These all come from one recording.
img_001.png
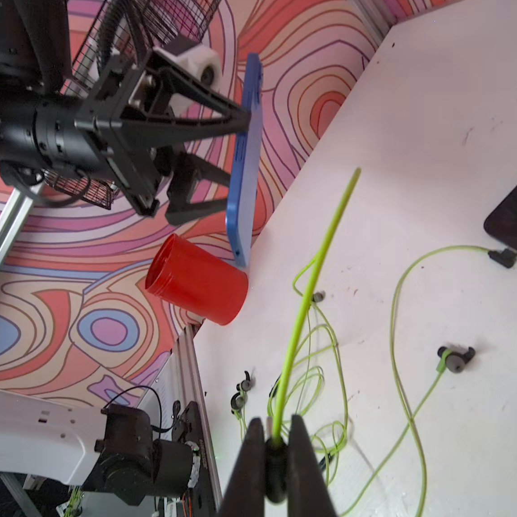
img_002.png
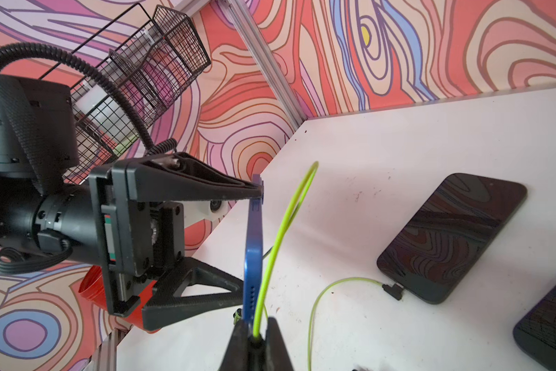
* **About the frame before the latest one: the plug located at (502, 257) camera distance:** 9.9 in
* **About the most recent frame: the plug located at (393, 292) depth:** 9.8 in
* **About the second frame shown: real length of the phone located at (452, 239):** 6.0 in
